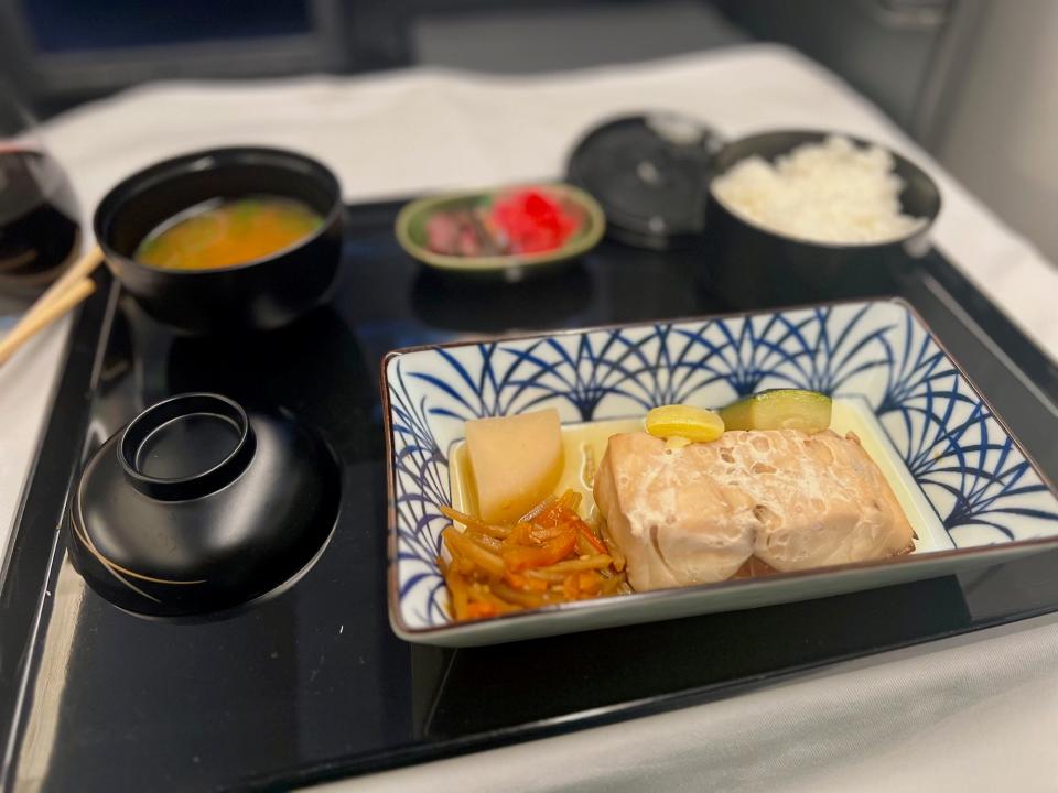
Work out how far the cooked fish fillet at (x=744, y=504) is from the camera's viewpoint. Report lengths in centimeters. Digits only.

33.8

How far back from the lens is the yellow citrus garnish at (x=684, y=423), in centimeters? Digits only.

36.6

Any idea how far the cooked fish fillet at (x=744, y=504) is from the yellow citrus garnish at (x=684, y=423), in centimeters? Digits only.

4.2

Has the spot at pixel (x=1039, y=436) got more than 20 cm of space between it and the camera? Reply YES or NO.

YES

